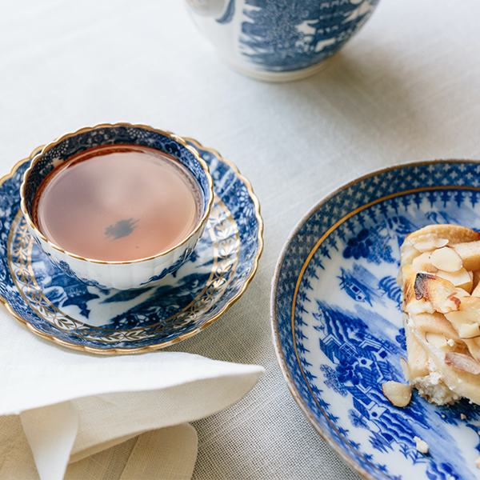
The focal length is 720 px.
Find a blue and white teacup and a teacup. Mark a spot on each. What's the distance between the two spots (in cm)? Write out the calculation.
Blue and white teacup: at (129, 267), depth: about 30.6 cm
Teacup: at (118, 203), depth: about 34.6 cm
Gap in the image plane: about 3.1 cm
Depth gap = 34.6 - 30.6 = 4.0 cm
Distance = sqrt(gap in the image plane^2 + depth gap^2) = sqrt(3.1^2 + 4.0^2) = 5.1 cm
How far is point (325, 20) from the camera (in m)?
0.385
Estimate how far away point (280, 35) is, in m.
0.391
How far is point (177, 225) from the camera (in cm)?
34.2
